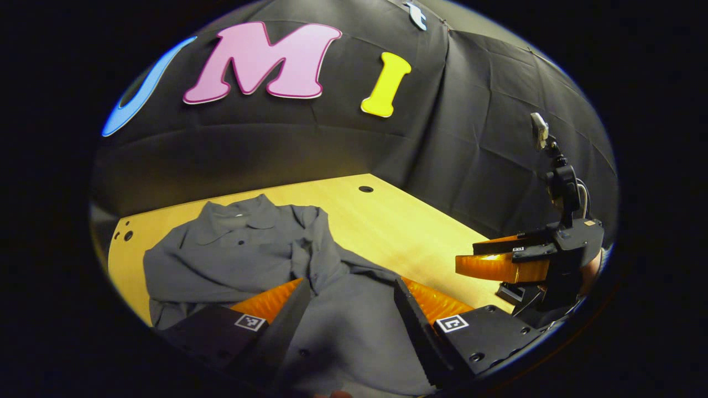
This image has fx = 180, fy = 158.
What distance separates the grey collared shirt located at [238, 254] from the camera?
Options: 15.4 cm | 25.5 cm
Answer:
25.5 cm
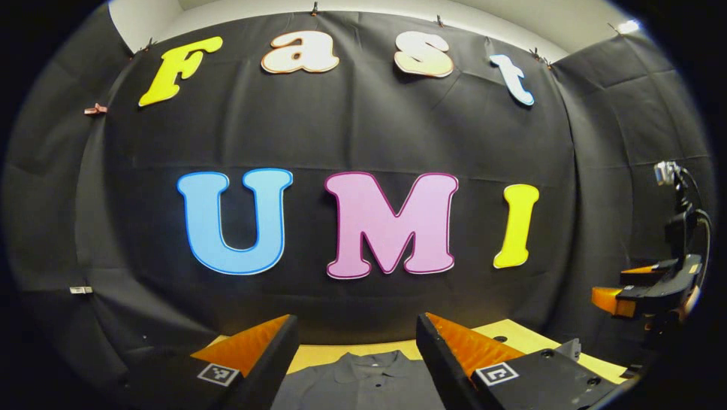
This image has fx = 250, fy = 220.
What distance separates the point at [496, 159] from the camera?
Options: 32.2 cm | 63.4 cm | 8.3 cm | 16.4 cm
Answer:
63.4 cm
